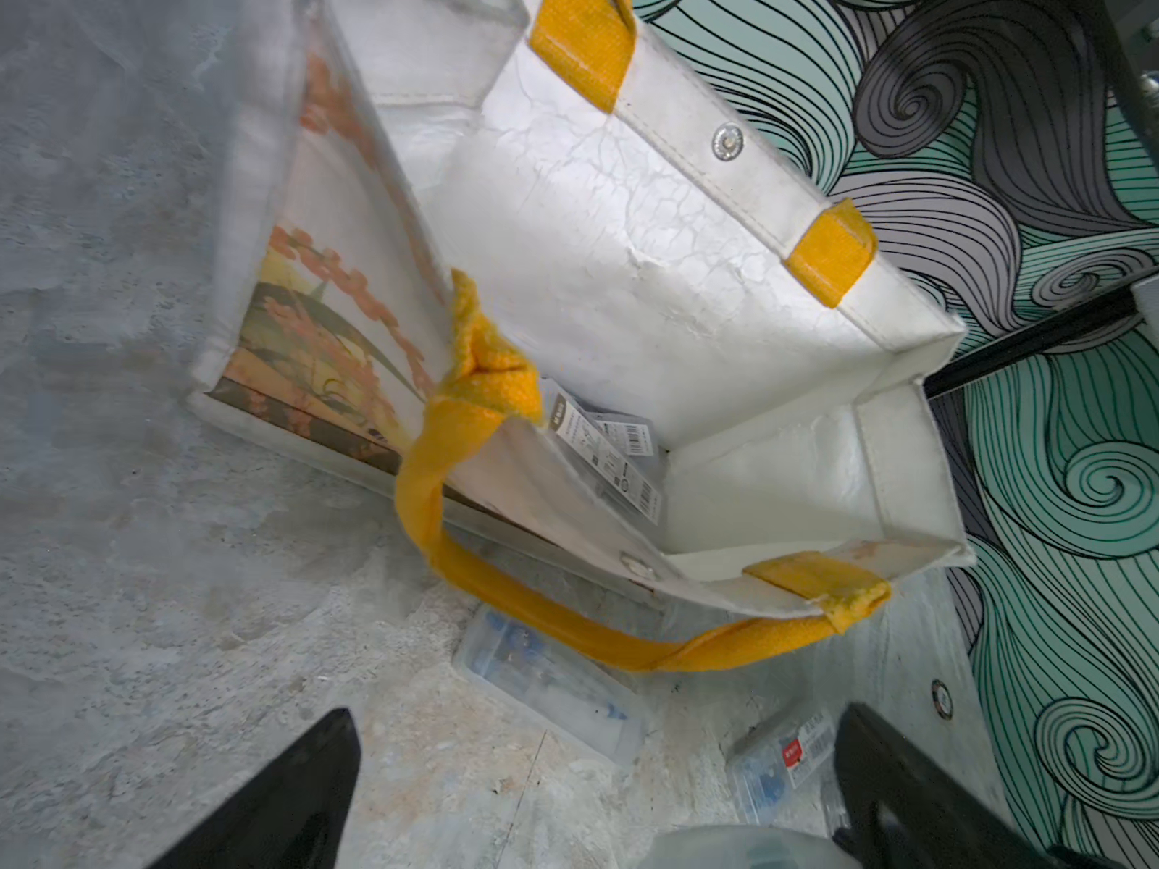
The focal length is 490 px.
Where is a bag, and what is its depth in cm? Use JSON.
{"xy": [551, 164], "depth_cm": 21.3}
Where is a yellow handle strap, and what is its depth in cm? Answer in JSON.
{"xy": [488, 390], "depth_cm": 10.5}
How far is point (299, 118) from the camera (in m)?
0.12
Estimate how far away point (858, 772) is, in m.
0.09
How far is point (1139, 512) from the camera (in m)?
0.60
